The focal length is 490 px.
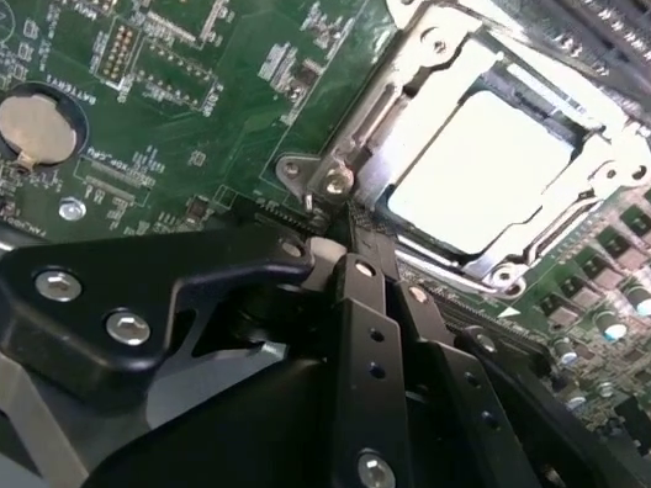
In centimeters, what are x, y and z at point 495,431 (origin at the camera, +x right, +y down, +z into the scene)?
(2.8, 3.1, 8.0)

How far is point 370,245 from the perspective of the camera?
0.443 ft

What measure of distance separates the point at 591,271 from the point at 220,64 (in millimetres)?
142

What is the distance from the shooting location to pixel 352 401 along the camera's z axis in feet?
0.237

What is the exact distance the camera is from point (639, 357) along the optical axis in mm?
207

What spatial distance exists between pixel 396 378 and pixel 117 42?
108mm

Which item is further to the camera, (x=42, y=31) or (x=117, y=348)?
(x=42, y=31)

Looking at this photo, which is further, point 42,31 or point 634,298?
point 634,298

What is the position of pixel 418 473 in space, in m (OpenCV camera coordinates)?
(0.014, 0.035, 0.073)

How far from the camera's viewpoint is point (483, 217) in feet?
0.502

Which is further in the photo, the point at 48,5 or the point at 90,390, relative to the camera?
the point at 48,5

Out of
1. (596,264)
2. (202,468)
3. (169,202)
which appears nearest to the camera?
(202,468)

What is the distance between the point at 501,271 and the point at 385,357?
3.74 inches

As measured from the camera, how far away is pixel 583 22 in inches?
4.98

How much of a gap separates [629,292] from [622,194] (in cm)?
4.6

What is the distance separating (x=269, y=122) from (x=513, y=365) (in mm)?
90

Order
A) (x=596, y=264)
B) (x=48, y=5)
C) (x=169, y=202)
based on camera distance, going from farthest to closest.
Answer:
(x=596, y=264) → (x=169, y=202) → (x=48, y=5)

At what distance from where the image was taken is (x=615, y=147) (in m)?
0.146

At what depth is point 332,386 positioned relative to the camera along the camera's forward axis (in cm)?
7.6

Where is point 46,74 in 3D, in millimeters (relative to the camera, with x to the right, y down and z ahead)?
(-74, -45, 129)

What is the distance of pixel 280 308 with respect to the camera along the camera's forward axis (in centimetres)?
10.6

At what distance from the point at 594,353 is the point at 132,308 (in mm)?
197

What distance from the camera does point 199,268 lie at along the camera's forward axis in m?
0.089
